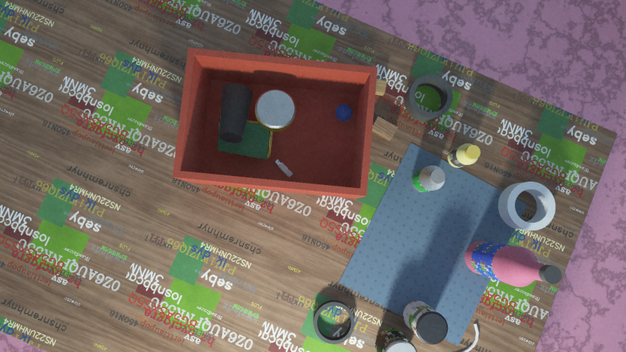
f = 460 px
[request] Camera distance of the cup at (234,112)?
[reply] 95.2 centimetres
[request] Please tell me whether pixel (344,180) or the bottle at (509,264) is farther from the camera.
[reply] Pixel (344,180)
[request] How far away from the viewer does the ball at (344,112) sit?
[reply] 103.6 centimetres
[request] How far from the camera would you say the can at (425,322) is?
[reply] 92.3 centimetres
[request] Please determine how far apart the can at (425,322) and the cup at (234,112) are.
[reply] 58.3 centimetres
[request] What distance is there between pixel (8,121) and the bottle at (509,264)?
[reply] 112.9 centimetres
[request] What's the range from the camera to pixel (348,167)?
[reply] 106.5 centimetres
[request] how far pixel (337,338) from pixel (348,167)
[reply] 38.7 centimetres
